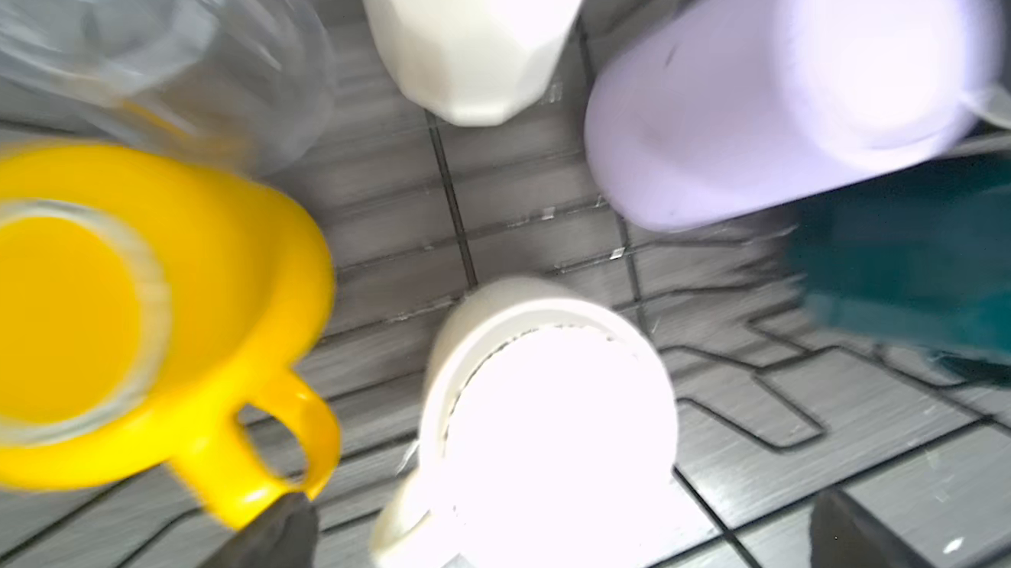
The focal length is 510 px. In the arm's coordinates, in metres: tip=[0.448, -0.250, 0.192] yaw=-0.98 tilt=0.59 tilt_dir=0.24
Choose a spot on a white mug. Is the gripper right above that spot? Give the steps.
White mug: pixel (546, 437)
Where the gripper would land: (512, 437)
Gap right in the image ≈ 0.011 m
Gap up in the image ≈ -0.001 m
Image right, in the arm's axes = (cos(yaw), sin(yaw)) = (cos(-0.98), sin(-0.98)) = (0.557, -0.830)
Image up, in the arm's axes = (-sin(yaw), cos(yaw)) = (0.830, 0.557)
Move = gap right · image right + gap up · image up = 0.011 · (0.557, -0.830) + (-0.001) · (0.830, 0.557) = (0.005, -0.010) m
New position = tip + move = (0.448, -0.250) + (0.005, -0.010) = (0.453, -0.260) m
Distance to move = √(0.005² + (-0.010)²) = 0.011 m
Lined up (within 0.02 m)? 0.011 < 0.02, so yes
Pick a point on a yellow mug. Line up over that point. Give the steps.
Yellow mug: pixel (103, 288)
Where the gripper would land: (512, 437)
Gap right in the image ≈ -0.093 m
Gap up in the image ≈ 0.042 m
Image right, in the arm's axes = (cos(yaw), sin(yaw)) = (cos(-0.98), sin(-0.98)) = (0.557, -0.830)
Image up, in the arm's axes = (-sin(yaw), cos(yaw)) = (0.830, 0.557)
Move = gap right · image right + gap up · image up = -0.093 · (0.557, -0.830) + 0.042 · (0.830, 0.557) = (-0.017, 0.101) m
New position = tip + move = (0.448, -0.250) + (-0.017, 0.101) = (0.431, -0.149) m
Distance to move = √((-0.017)² + 0.101²) = 0.102 m
Lined up to begin with (within 0.02 m)? 0.102 ≥ 0.02, so no
